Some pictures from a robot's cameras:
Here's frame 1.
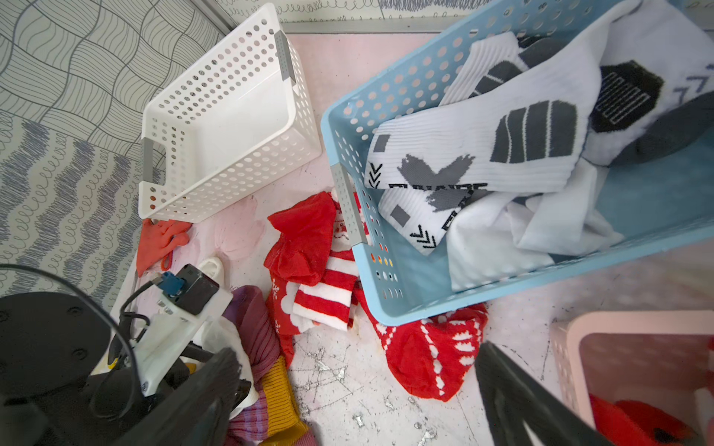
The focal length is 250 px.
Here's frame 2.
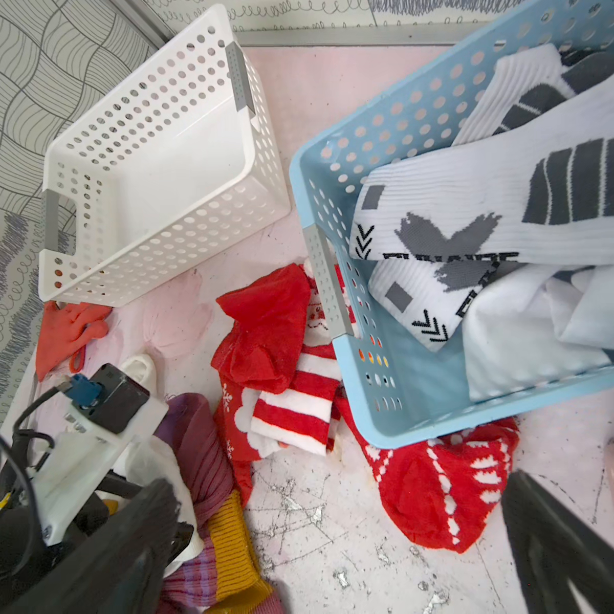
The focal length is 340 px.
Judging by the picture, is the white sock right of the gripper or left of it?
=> right
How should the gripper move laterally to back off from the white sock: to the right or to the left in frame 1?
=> left
